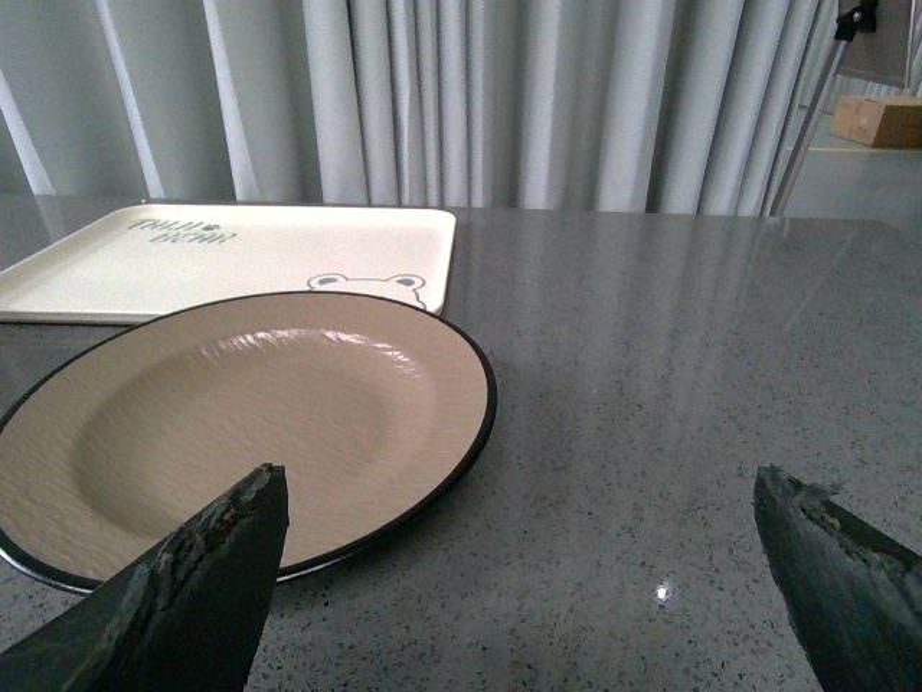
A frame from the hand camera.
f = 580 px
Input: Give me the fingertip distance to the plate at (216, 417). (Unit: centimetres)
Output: About 24.9 centimetres
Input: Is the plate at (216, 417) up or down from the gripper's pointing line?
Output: Down
